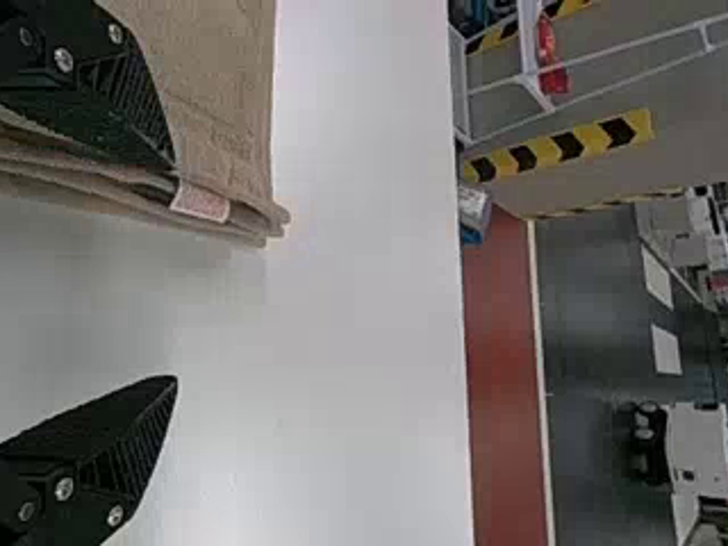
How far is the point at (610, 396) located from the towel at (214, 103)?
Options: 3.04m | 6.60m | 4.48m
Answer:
4.48m
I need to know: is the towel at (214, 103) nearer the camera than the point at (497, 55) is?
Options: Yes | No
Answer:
Yes
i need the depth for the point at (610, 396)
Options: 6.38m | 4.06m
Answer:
4.06m
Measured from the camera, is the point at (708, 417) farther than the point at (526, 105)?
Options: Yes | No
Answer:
Yes
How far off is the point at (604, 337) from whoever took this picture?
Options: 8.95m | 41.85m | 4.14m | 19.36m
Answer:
4.14m
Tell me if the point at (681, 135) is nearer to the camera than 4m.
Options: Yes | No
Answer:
Yes
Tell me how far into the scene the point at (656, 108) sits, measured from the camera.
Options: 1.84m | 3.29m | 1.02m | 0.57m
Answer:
1.84m
